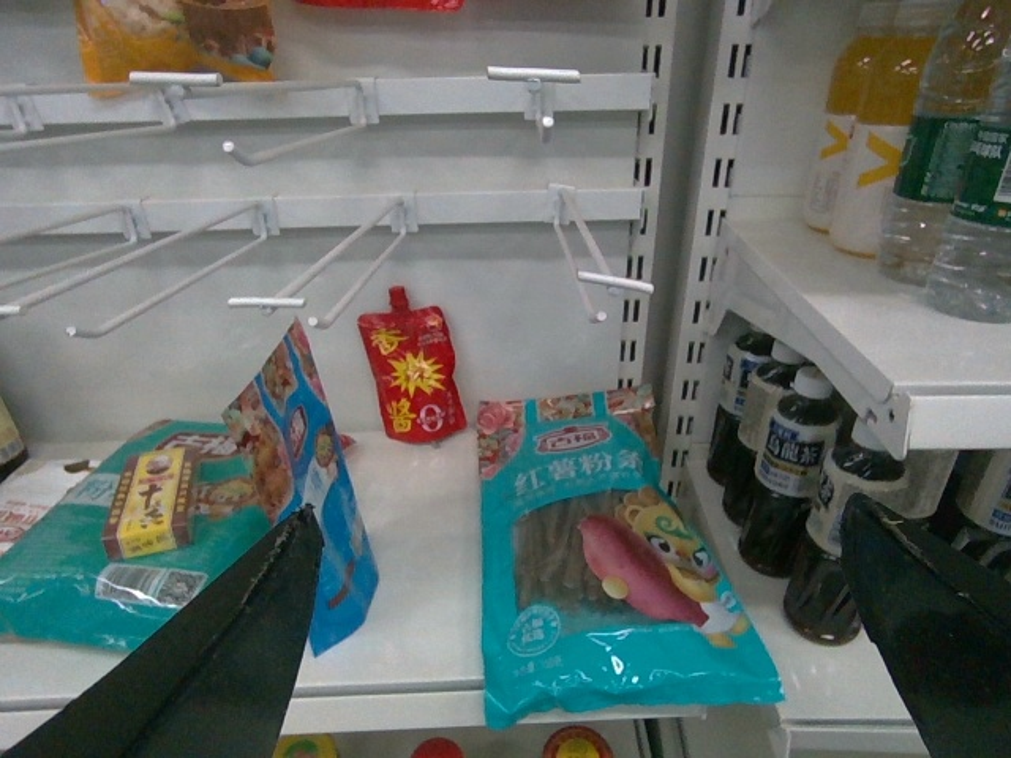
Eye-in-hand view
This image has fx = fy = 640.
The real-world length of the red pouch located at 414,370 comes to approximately 0.177 meters.
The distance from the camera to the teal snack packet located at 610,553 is 0.496 meters.
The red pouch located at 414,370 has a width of 0.092 meters.
